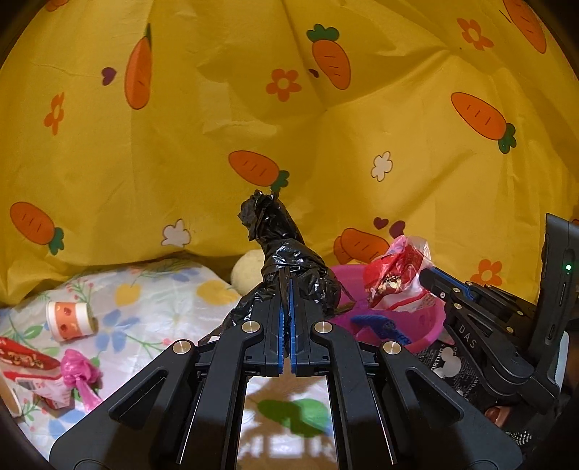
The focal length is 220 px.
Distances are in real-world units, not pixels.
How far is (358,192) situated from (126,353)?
1.876 ft

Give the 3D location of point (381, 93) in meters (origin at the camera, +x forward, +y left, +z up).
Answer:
(0.410, -0.222, 0.320)

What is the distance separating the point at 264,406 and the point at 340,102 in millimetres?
636

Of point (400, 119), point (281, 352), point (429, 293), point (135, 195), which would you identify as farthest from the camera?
point (400, 119)

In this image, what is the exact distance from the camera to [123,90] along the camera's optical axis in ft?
0.699

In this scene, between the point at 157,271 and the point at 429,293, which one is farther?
the point at 157,271

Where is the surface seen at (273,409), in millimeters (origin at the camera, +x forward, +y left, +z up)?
(199, 15, -214)

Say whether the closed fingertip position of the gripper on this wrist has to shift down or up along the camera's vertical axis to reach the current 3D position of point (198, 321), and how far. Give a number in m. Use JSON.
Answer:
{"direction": "down", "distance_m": 0.114}

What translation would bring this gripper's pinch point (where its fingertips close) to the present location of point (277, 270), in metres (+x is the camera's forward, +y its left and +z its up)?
(0.002, 0.005, 0.010)

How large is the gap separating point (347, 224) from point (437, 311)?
0.321 metres

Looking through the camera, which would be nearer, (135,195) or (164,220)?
(135,195)

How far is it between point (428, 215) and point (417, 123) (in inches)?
8.02

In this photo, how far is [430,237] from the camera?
16.62 inches

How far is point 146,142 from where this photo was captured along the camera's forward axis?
28.4cm

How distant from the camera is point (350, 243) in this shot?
54.1 centimetres

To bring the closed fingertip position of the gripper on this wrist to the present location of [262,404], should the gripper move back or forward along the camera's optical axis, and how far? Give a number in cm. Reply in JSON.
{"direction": "forward", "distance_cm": 7.3}

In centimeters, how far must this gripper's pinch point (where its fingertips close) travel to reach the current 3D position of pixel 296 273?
1.1

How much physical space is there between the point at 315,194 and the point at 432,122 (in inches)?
14.46

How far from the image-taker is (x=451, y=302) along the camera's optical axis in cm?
12.9

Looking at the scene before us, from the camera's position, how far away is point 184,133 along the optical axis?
0.386 m

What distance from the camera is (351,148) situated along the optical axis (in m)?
0.510

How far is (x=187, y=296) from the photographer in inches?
14.15

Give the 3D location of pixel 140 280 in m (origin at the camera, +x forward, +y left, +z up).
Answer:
(0.364, 0.294, -0.102)

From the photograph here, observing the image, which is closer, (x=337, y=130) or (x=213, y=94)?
(x=213, y=94)

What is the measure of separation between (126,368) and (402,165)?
624 mm

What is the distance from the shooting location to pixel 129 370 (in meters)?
0.200

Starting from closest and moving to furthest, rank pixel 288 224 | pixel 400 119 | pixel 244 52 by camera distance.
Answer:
pixel 288 224 < pixel 244 52 < pixel 400 119
